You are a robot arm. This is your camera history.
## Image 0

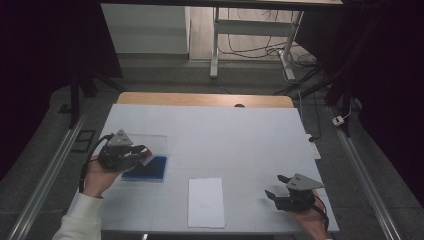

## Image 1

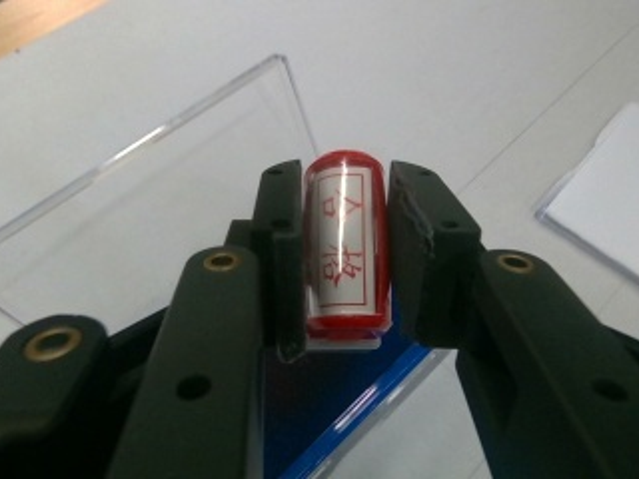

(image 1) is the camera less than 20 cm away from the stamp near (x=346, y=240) Yes
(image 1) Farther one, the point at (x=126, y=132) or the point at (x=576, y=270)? point at (x=126, y=132)
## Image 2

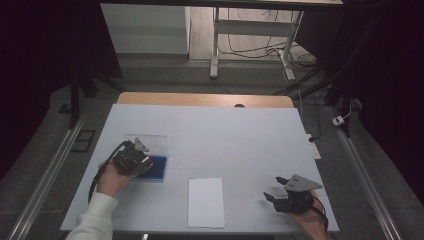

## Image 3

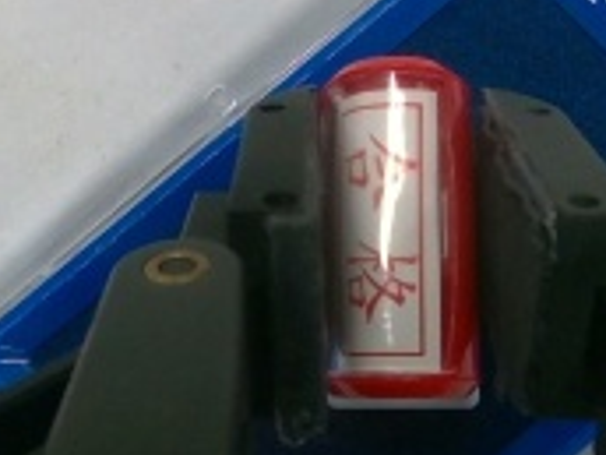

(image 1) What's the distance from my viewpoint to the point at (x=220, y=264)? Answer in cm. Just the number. 8.2
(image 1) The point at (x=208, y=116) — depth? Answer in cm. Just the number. 27.7
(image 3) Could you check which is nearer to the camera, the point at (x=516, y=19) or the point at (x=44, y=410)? point at (x=44, y=410)
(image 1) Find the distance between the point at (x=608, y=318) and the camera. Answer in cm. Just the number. 21.2
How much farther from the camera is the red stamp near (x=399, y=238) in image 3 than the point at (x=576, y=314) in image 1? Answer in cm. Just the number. 3.5
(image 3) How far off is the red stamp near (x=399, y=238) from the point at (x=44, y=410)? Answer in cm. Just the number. 4.9
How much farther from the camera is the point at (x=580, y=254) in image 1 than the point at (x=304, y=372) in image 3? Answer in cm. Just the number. 14.0
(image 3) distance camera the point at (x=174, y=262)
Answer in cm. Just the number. 8.3
